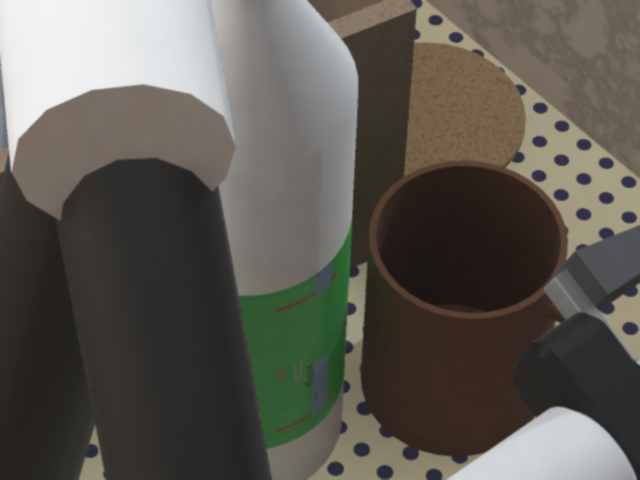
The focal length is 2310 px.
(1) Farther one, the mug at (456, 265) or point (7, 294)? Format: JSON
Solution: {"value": "mug at (456, 265)"}
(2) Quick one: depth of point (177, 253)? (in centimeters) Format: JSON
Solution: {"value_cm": 62.6}
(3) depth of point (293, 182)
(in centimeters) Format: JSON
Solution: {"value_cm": 86.4}
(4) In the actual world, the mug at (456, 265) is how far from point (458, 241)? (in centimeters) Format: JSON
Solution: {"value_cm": 1.8}
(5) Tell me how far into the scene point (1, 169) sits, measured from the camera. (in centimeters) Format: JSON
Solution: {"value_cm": 93.1}
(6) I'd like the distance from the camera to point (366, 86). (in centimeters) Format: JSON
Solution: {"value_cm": 101.2}
